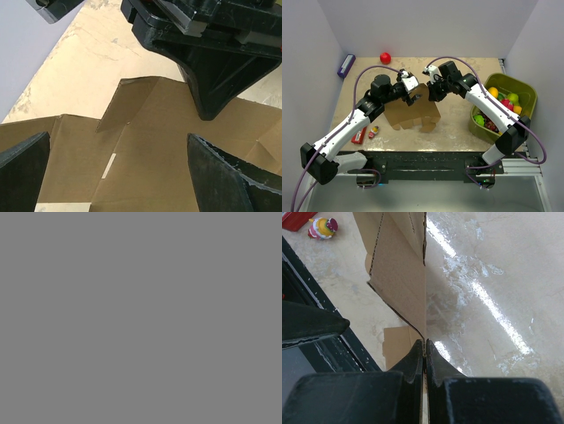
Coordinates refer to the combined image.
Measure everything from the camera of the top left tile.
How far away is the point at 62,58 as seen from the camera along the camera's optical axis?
0.622 metres

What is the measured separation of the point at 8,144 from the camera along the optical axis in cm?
14.4

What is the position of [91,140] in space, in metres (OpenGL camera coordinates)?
(-0.038, -0.026, -0.181)

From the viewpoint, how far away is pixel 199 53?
14.5 centimetres

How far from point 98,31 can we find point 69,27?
10.8 centimetres

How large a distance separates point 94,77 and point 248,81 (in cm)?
43.0

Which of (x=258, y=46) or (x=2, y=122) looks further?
(x=2, y=122)

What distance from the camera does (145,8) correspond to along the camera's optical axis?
0.382 feet

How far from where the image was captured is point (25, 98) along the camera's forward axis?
0.601 meters

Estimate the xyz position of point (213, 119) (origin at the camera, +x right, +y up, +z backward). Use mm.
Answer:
(62, -11, -209)

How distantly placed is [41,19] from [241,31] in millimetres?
592

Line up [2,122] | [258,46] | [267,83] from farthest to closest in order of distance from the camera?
[2,122] > [267,83] > [258,46]

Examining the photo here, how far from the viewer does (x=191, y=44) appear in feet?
0.408

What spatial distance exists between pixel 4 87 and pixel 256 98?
0.559 m

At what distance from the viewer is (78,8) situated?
2.230ft

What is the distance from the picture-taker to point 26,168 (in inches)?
4.39
